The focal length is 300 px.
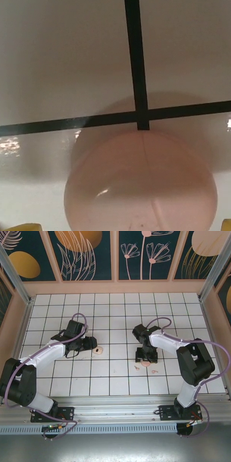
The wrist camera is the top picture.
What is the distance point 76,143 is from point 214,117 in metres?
0.047

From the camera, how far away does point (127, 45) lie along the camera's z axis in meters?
0.087

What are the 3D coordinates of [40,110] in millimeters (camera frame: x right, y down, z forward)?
(-24, -2, 96)

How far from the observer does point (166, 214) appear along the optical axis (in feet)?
0.293

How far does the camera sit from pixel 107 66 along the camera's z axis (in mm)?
89

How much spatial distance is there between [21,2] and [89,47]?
2.1cm

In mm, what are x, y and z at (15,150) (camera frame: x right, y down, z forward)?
(-34, 12, 102)

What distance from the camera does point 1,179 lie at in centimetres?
10.8

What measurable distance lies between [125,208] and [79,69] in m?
0.044

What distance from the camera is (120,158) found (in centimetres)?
9.0

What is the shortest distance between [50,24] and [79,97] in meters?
0.023

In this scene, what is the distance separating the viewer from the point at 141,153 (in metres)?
0.090

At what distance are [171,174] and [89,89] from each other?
0.117ft

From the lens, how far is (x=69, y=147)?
0.333 feet

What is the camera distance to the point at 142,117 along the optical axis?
9.7 cm

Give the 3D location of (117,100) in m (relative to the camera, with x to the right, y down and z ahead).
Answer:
(0.001, -0.005, 0.094)

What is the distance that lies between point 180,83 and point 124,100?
0.018 meters

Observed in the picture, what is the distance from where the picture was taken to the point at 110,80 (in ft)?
0.300
